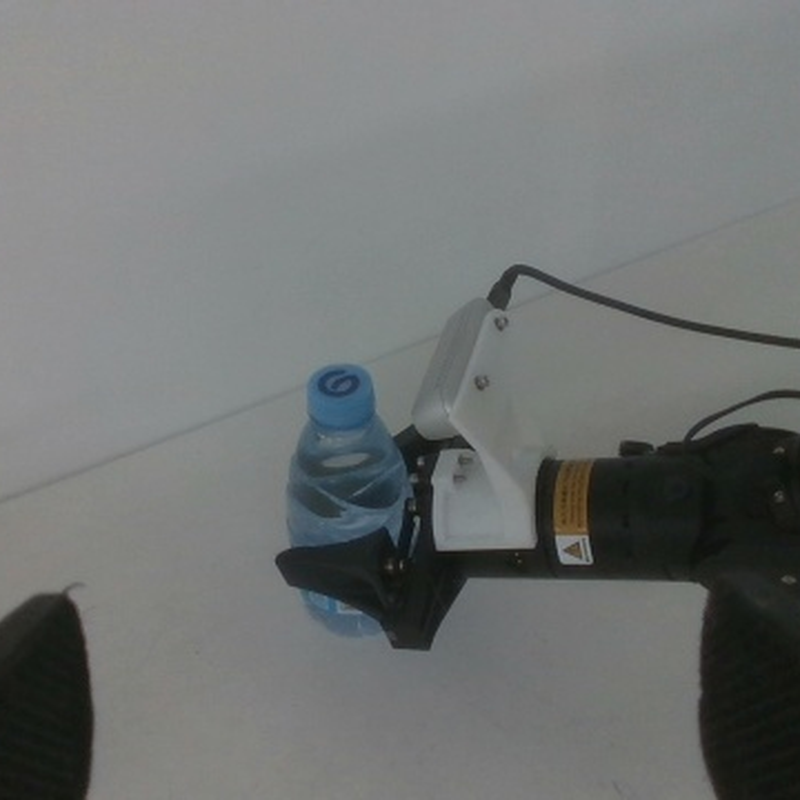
How far apart sideways are the gripper tips and the bottle at pixel 350,487, and in what direction? Use millimetres.
10 mm left

How much more forward travel do the fingers need to be level with the bottle at pixel 350,487? Use millimetres.
335 mm

